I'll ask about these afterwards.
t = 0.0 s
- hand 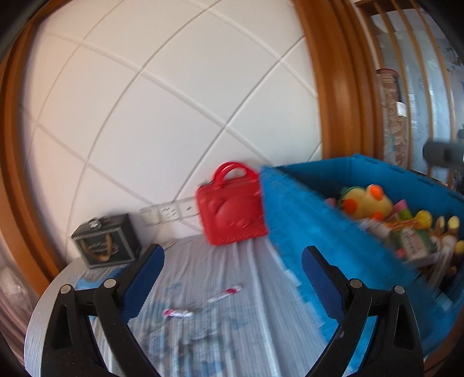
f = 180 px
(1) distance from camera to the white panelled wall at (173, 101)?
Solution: 57.4 cm
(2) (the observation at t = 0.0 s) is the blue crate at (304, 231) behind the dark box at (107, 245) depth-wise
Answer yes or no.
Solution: no
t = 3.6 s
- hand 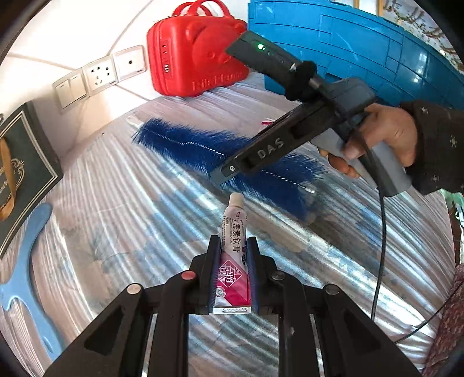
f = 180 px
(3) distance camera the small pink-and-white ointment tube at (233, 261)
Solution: 10.5 cm
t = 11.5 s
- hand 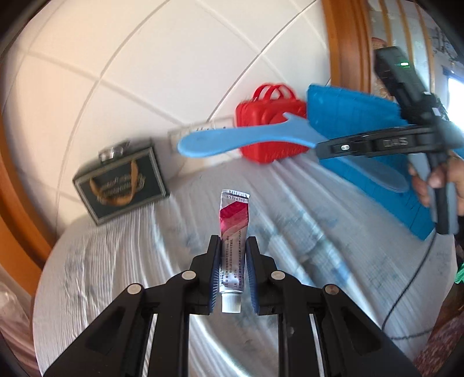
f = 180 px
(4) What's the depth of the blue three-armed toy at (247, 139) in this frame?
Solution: 19.0 cm
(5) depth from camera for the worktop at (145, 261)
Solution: 34.9 cm
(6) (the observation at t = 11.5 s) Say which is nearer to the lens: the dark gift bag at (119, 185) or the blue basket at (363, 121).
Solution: the blue basket
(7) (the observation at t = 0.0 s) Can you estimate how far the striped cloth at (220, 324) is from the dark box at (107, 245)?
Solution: 50.7 cm
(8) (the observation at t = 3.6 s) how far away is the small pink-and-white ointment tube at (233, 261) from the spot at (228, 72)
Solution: 48.1 cm
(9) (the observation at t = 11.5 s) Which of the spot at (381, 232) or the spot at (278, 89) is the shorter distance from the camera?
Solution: the spot at (381, 232)
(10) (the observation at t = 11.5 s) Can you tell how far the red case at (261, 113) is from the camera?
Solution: 52.4 cm
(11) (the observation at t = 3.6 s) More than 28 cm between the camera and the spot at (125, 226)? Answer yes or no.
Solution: no
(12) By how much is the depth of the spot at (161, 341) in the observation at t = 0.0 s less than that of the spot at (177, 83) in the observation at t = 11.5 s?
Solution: 17.3 cm
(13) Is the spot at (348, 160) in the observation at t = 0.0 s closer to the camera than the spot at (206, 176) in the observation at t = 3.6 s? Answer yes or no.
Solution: no
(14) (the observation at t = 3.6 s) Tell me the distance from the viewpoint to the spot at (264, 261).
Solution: 9.4 cm
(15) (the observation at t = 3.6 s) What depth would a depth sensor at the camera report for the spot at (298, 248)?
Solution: 16.3 cm
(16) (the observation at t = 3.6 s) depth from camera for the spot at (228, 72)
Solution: 40.2 cm
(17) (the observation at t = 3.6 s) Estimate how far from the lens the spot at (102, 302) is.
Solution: 11.8 cm
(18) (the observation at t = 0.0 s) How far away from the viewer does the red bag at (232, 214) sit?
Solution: 59.9 cm
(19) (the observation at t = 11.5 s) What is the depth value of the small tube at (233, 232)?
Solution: 12.4 cm
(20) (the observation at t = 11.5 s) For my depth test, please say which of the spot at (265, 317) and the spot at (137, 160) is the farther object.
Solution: the spot at (137, 160)
